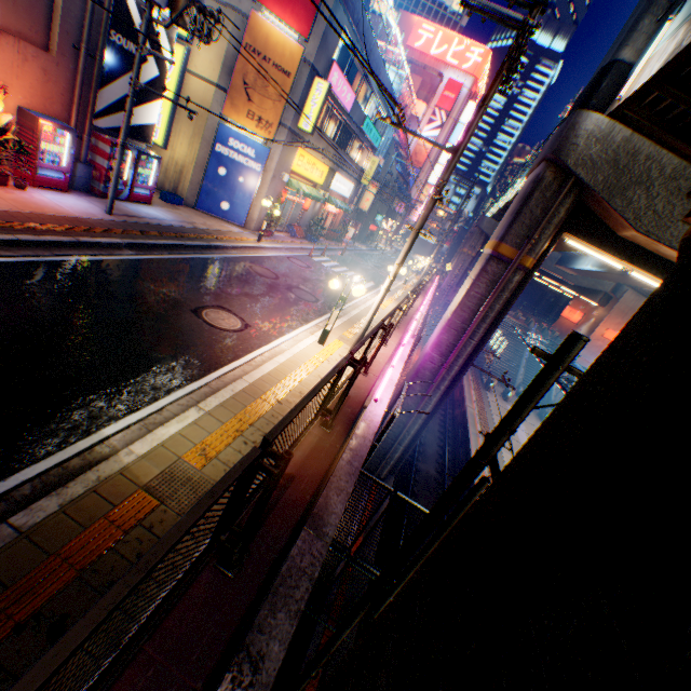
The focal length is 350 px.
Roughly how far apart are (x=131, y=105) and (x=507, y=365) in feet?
136

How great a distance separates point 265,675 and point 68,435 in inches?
150

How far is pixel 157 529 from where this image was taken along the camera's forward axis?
3.94m

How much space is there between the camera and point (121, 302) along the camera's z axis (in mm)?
8000

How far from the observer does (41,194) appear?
10805 mm

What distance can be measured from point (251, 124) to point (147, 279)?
12002mm

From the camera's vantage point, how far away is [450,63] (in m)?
55.7

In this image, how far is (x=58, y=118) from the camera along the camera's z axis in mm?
11344

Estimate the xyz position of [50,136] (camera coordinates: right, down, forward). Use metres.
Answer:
(-9.19, -6.50, 10.75)

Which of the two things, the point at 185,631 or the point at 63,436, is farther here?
the point at 63,436

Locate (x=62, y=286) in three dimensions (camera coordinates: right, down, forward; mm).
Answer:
(-6156, -1278, 7504)

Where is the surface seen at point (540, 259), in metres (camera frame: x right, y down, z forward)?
(7.13, -3.14, 12.64)

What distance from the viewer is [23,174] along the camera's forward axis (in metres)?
10.9

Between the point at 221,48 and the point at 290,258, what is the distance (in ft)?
32.0

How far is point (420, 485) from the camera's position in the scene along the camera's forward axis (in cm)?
1905

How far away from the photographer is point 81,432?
4.79m

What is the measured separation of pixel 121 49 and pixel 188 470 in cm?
1472

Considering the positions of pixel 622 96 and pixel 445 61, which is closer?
pixel 622 96

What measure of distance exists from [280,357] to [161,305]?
329cm

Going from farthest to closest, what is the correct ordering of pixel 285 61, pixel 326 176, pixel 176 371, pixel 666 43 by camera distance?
pixel 326 176, pixel 285 61, pixel 666 43, pixel 176 371

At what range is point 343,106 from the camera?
71.7ft

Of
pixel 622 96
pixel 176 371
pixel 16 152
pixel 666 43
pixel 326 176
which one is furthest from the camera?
pixel 326 176

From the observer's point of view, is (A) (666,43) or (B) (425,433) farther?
(B) (425,433)
